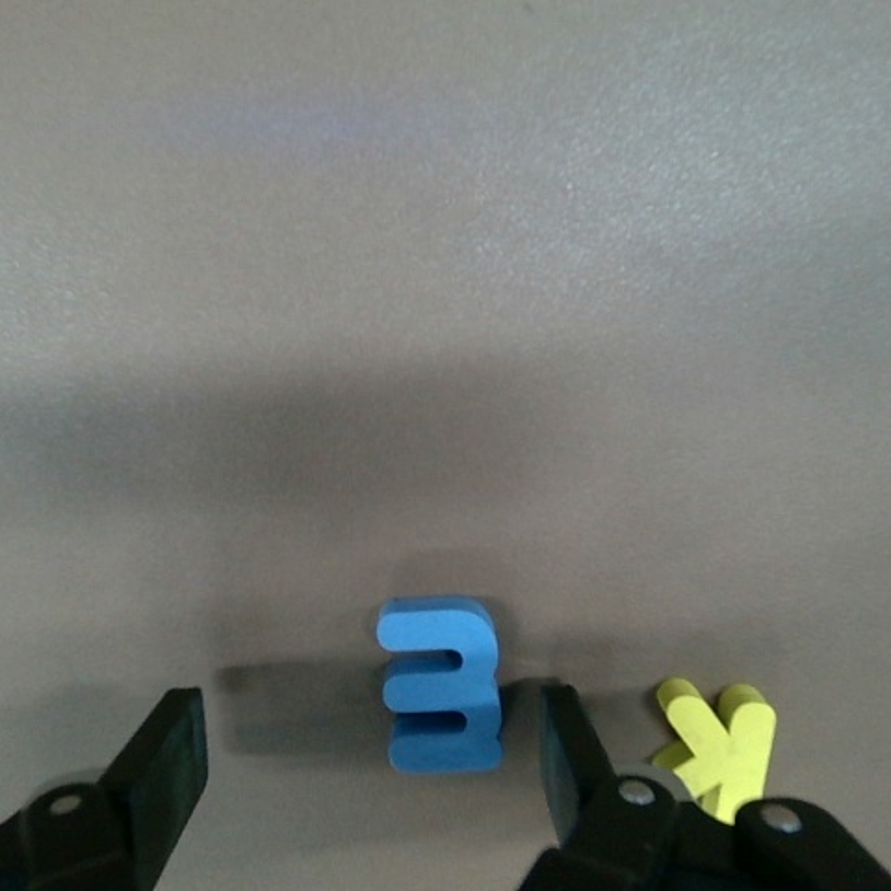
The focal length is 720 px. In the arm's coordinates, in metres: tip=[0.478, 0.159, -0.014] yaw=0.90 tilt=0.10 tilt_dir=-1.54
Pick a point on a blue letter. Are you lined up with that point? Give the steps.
Blue letter: at (442, 691)
Going straight down, the gripper lands at: (372, 709)
Error right in the picture ≈ 0.016 m
Error up in the picture ≈ 0.013 m
Picture right, in the arm's axes = (cos(yaw), sin(yaw)) = (cos(0.90), sin(0.90)) = (0.622, 0.783)
Picture up, in the arm's axes = (-sin(yaw), cos(yaw)) = (-0.783, 0.622)
Move = error right × picture right + error up × picture up = 0.016 × (0.622, 0.783) + 0.013 × (-0.783, 0.622) = (0.000, 0.021) m
Target = tip + move = (0.478, 0.159) + (0.000, 0.021) = (0.478, 0.180) m
Length of the move = √(0.000² + 0.021²) = 0.021 m
Lined up (within 0.02 m)? 0.021 ≥ 0.02, so no
